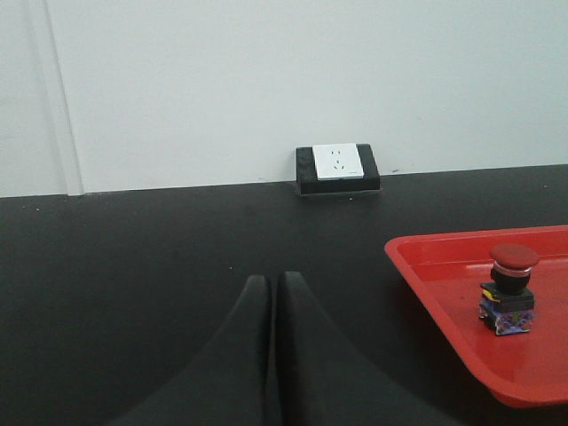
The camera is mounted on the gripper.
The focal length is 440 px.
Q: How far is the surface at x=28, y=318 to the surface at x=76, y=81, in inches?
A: I'd say 19.2 inches.
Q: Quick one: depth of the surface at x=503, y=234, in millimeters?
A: About 531 millimeters.
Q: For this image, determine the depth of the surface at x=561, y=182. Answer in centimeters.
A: Estimated at 80.1 centimeters.
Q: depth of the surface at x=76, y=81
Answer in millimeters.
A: About 804 millimeters from the camera.
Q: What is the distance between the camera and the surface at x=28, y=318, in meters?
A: That's 0.467 meters.
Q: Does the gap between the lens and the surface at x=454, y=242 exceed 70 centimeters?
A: no
